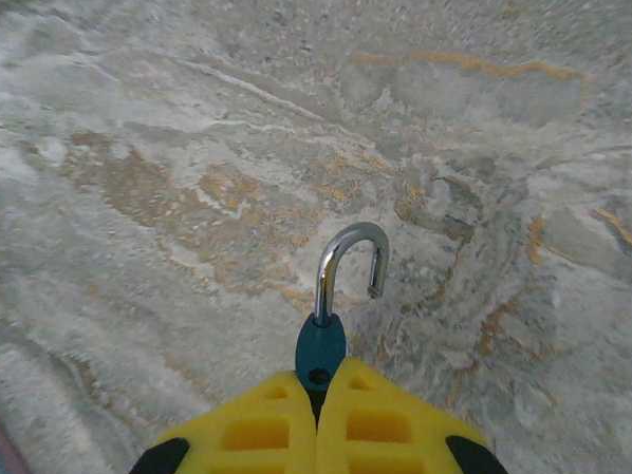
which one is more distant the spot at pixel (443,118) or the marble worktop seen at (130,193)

The marble worktop seen at (130,193).

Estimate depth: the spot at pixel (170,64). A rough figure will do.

16 centimetres.

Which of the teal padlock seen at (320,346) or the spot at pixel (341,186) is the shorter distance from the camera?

The teal padlock seen at (320,346).

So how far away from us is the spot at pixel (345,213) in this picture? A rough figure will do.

14 centimetres.

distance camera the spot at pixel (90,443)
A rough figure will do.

19 centimetres.

